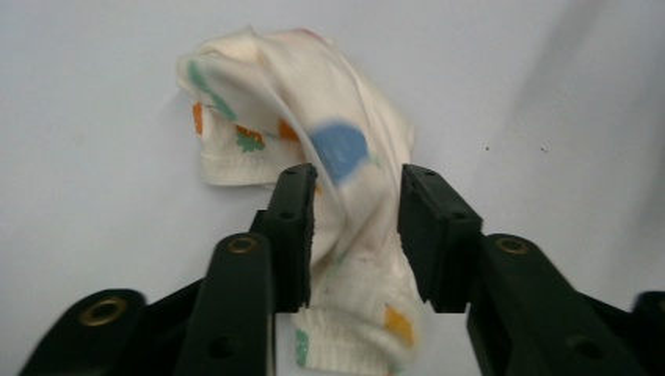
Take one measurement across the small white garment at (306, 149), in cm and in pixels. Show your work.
True size ≈ 17.2 cm
Edges: (245, 30), (412, 356)
Size in pixels = √((412 − 245)² + (356 − 30)²) = 366 px
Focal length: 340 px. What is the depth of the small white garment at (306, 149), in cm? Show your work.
Distance from the camera = focal length × true size ÷ size in pixels = 340 × 17.2 ÷ 366 = 16.0 cm
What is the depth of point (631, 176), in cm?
20.1
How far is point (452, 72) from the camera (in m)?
0.216
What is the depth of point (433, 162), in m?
0.198
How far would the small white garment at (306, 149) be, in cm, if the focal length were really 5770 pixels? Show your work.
Distance from the camera = focal length × true size ÷ size in pixels = 5770 × 17.2 ÷ 366 = 271.2 cm
